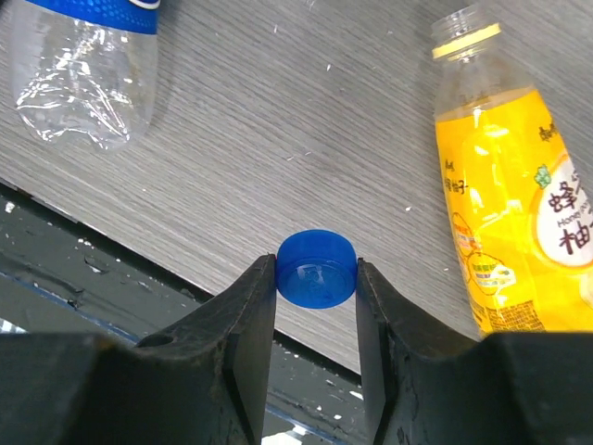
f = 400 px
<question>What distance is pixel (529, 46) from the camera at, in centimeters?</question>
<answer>20 centimetres from the camera.</answer>
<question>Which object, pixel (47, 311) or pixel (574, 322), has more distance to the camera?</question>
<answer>Pixel (47, 311), it's more distant.</answer>
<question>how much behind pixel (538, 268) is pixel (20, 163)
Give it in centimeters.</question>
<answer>The gap is 9 centimetres.</answer>
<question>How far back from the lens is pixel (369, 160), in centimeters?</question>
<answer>23 centimetres or so.</answer>
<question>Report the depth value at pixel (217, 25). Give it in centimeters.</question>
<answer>It's about 22 centimetres away.</answer>
